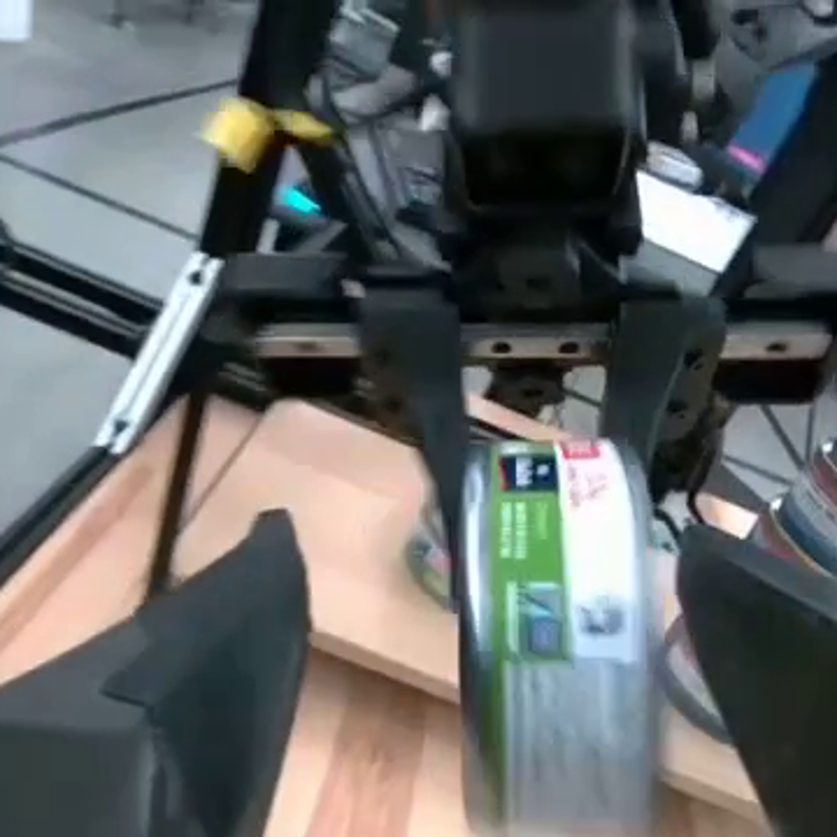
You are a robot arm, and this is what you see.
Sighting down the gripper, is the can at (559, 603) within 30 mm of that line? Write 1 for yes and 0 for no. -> 1
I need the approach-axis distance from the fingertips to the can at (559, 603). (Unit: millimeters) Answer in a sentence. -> Along the tool axis, the can at (559, 603) sits beyond the tool tip by 8 mm.
